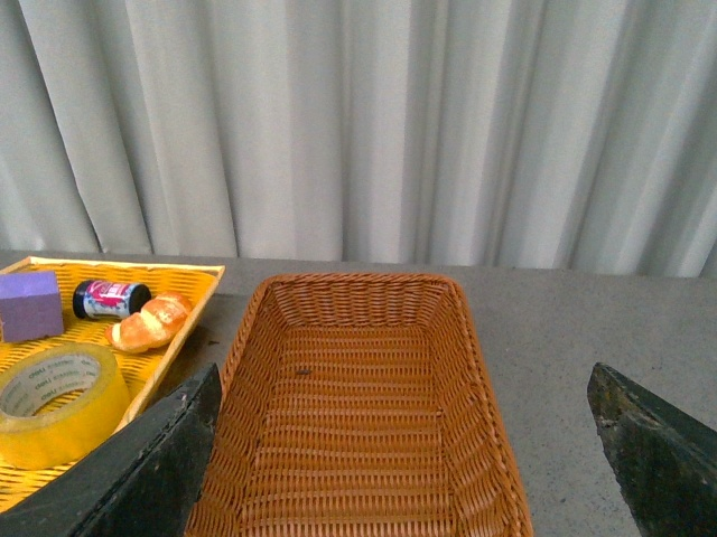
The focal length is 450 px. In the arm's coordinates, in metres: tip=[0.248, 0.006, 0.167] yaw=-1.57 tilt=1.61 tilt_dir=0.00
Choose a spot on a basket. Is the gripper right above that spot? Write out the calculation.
Basket: pixel (360, 425)
Where the gripper would land: below the image
Error right in the image ~ -0.012 m
Error up in the image ~ 0.227 m
Image right, in the arm's axes = (cos(yaw), sin(yaw)) = (cos(-1.57), sin(-1.57)) = (0.001, -1.000)
Image up, in the arm's axes = (-sin(yaw), cos(yaw)) = (1.000, 0.001)
Move = error right * image right + error up * image up = -0.012 * (0.001, -1.000) + 0.227 * (1.000, 0.001) = (0.227, 0.012) m
Target = tip + move = (0.248, 0.006) + (0.227, 0.012) = (0.475, 0.018) m
Length of the move = sqrt(0.227**2 + 0.012**2) = 0.227 m
Lined up (within 0.02 m)? 0.227 >= 0.02, so no
